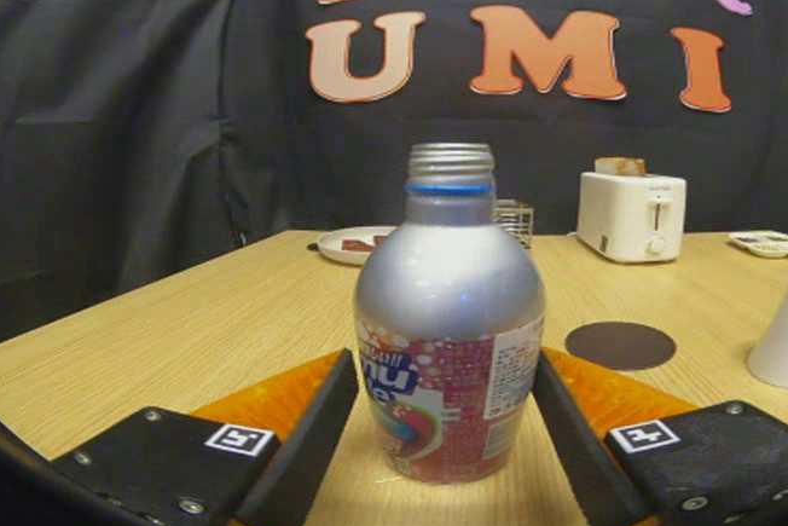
Measured from the camera, the closer of the dark round coaster and the silver juice bottle is the silver juice bottle.
Width-wise, the silver juice bottle comes in at 63 millimeters.
Of the wooden table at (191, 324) and the plate, the shallower in depth is the wooden table.
